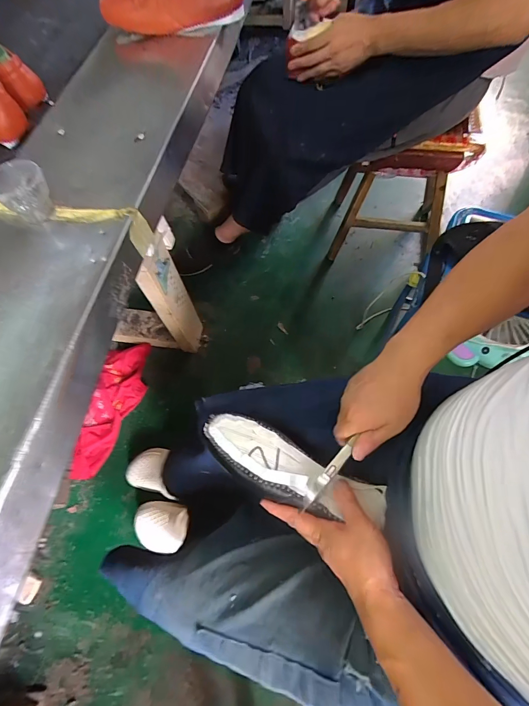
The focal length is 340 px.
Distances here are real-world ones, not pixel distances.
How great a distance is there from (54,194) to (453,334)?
1.726 ft

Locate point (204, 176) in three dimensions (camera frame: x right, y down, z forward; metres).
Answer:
(-0.228, -0.676, 1.314)

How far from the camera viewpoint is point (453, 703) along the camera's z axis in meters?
0.26

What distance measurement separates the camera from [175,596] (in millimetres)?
434

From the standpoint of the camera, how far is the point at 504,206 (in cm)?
137.9

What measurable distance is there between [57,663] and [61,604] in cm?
11.8

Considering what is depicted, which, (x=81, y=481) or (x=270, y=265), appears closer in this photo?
(x=81, y=481)

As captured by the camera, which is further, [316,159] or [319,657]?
[316,159]

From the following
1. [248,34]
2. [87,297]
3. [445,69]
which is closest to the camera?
[87,297]

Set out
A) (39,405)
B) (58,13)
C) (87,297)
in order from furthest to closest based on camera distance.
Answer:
1. (58,13)
2. (87,297)
3. (39,405)

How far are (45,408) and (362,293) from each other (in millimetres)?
1037

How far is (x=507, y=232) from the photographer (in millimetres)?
356

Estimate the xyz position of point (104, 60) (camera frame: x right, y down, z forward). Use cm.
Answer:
(-28.7, -52.5, 61.5)

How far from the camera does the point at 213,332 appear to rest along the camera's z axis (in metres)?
1.15

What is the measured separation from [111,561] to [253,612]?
0.27 metres

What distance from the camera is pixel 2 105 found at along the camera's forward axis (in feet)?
1.81

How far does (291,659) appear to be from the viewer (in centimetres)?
36.2

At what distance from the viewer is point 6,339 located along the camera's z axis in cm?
37.1

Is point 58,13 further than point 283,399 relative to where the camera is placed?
Yes

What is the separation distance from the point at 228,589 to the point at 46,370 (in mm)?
326

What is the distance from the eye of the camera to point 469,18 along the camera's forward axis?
578 mm

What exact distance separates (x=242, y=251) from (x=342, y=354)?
540 millimetres

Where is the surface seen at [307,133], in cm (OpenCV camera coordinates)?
(10.0, -51.2, 80.0)
